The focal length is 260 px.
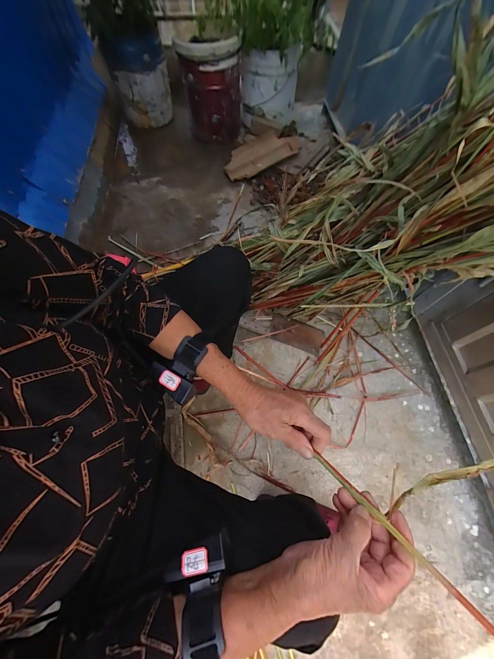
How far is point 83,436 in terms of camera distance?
231mm

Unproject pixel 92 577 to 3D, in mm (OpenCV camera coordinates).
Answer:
(-170, 273, 289)

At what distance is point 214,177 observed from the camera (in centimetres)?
122.3

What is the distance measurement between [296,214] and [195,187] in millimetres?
668

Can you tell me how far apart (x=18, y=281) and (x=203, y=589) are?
33.8cm

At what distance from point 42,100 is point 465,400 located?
1563 millimetres

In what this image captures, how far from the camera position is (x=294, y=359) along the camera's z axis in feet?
2.831

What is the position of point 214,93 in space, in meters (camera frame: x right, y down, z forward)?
(-0.137, -0.991, 1.103)

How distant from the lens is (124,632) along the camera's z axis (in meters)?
0.237

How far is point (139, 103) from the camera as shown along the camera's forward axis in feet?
3.649

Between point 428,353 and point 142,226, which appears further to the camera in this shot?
point 142,226

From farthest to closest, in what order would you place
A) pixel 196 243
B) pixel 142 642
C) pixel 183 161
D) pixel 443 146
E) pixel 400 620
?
pixel 183 161
pixel 196 243
pixel 400 620
pixel 443 146
pixel 142 642

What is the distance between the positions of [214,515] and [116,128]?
152.4 centimetres

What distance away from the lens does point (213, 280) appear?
1.678ft

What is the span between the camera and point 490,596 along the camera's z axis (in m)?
0.617

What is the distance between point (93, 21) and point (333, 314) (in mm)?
1261

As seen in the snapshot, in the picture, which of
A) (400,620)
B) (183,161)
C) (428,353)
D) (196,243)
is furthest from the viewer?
(183,161)

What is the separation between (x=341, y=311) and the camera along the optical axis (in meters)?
0.954

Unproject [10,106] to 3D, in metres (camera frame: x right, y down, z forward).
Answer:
(-0.694, -0.654, 0.768)

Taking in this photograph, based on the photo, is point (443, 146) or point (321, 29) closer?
point (443, 146)

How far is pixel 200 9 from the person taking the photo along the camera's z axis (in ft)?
3.680

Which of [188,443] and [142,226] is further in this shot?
[142,226]

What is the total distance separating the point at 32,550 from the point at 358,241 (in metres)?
0.764
